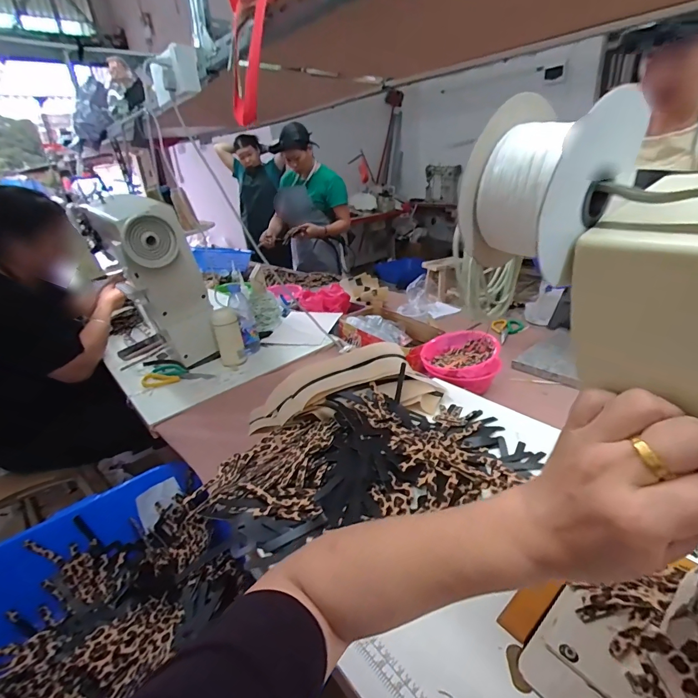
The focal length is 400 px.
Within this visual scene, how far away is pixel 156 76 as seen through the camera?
2.978 ft

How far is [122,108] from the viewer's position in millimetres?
1221

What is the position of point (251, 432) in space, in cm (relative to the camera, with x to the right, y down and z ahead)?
(-20.2, 17.3, 82.0)

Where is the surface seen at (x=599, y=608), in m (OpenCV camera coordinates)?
(0.259, 0.268, 0.409)

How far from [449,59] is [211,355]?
105.2 cm

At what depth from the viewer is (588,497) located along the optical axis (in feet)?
0.65

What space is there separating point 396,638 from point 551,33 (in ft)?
4.46

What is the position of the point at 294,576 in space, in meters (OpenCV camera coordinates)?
(-0.043, 0.176, 0.307)

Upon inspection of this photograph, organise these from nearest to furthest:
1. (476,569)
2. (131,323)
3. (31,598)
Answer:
(476,569), (31,598), (131,323)

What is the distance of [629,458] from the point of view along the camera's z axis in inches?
7.40

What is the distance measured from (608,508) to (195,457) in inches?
33.31

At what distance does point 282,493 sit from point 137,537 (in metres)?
0.45

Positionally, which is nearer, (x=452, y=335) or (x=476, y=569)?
(x=476, y=569)

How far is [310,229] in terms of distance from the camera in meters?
2.04

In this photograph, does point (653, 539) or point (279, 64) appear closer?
point (653, 539)

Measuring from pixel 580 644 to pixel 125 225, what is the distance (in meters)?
0.99

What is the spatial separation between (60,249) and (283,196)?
1.30 meters

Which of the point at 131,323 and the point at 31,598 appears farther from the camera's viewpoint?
the point at 131,323

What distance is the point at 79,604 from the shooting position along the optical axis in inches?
29.02

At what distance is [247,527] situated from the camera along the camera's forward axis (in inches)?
22.49

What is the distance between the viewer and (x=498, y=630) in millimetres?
427

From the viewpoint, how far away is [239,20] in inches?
24.79

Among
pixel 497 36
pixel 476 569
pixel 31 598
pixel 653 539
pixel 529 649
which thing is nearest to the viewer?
pixel 653 539
